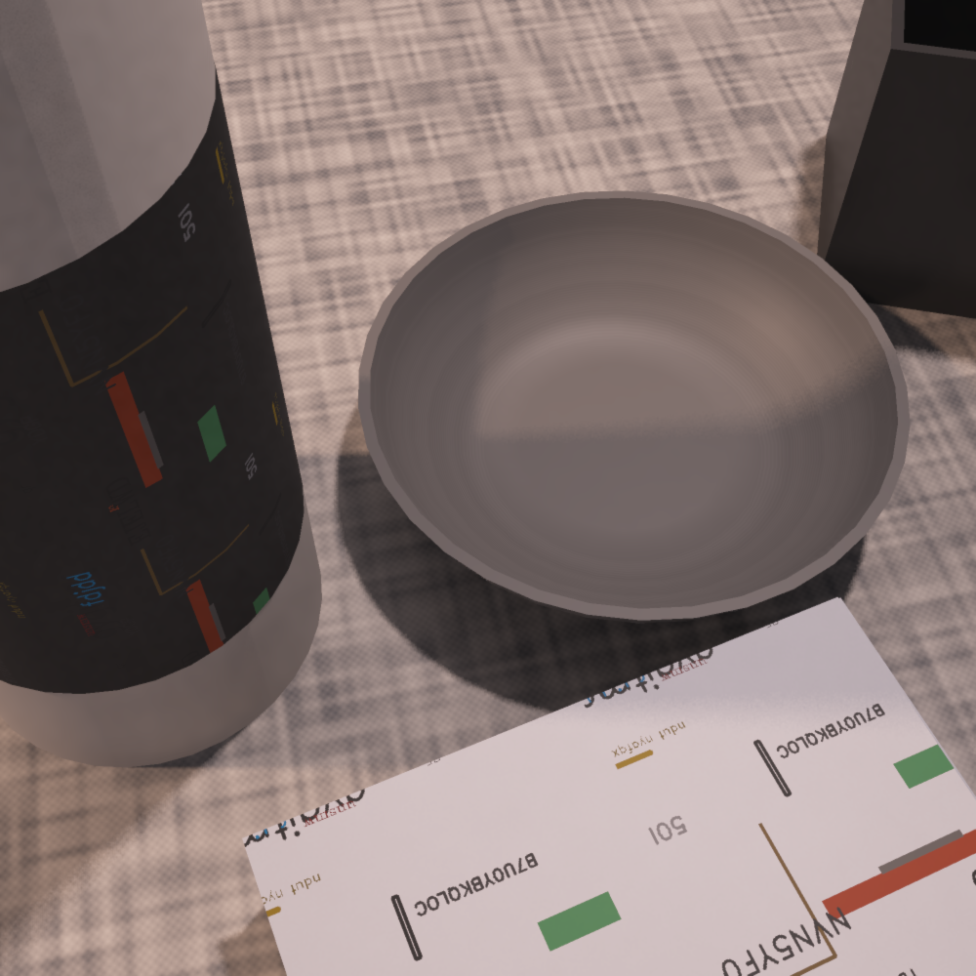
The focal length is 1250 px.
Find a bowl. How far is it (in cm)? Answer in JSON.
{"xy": [633, 406], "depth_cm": 35.1}
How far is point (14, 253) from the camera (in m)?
0.166
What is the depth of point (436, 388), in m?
0.344
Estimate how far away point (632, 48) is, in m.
0.449
